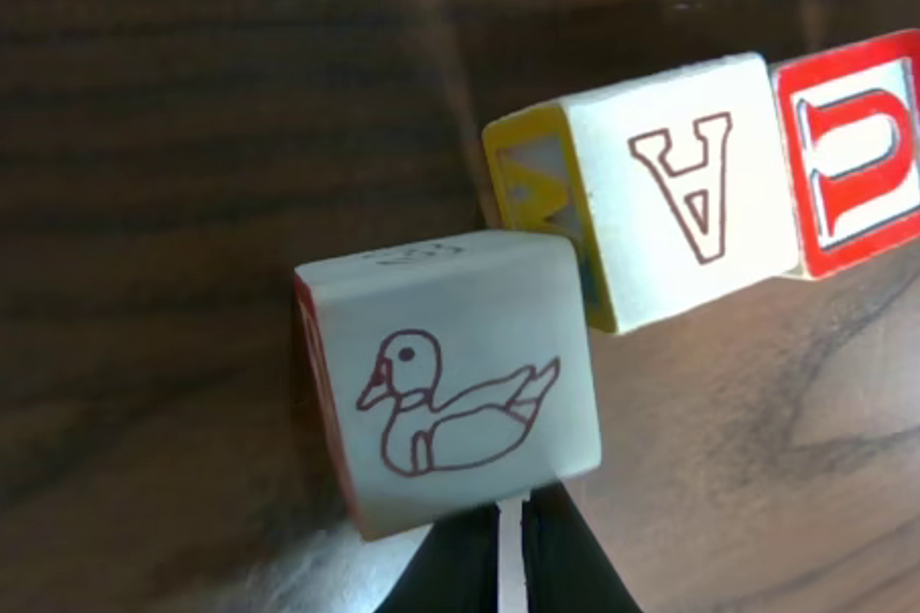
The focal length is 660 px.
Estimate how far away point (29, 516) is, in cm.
8.5
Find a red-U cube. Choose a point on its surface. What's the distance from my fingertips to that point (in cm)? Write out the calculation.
Where the fingertips would meet: pixel (505, 512), depth ≈ 9.5 cm
Red-U cube: pixel (856, 92), depth ≈ 9.0 cm
Ahead = object depth − fingertip depth = 9.0 − 9.5 = -0.5 cm
Right of the fingertips ≈ 4.8 cm
Down from the fingertips ≈ -5.9 cm
Straight-line distance = √(ahead² + right² + down²) = √((-0.5)² + 4.8² + (-5.9)²) = 7.6 cm
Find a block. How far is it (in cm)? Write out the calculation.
Position in the image: (638, 165)
Edge pixels: (619, 83), (675, 314)
Size in the image = √((675 − 619)² + (314 − 83)²) = 238 px
Actual size ≈ 2.9 cm
Depth = focal length × actual size ÷ size in the image = 660 × 2.9 ÷ 238 = 8.0 cm
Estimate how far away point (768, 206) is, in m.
0.087
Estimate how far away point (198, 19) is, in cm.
8.7
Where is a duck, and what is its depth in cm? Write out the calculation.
Position in the image: (449, 433)
Edge pixels: (362, 393), (531, 426)
Size in the image = √((531 − 362)² + (426 − 393)²) = 172 px
Actual size ≈ 2.0 cm
Depth = focal length × actual size ÷ size in the image = 660 × 2.0 ÷ 172 = 7.7 cm
